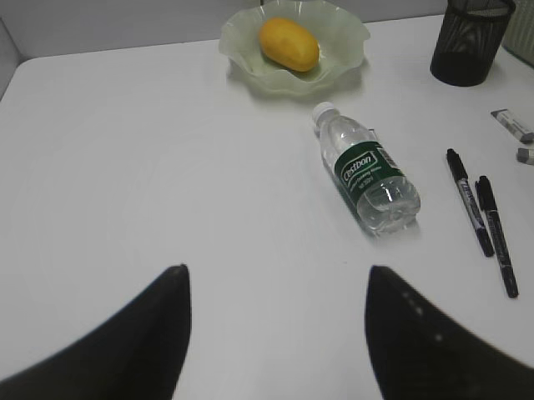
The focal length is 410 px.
Prompt: I need the mango at the bottle. Do I move it left or right in the picture?
Response: right

Prompt: Does the bottle have a width larger than 10 cm? Reply YES or NO.
Response: NO

Prompt: For grasp planning: is the width of the mango less than 2.7 cm? Reply YES or NO.
Response: NO

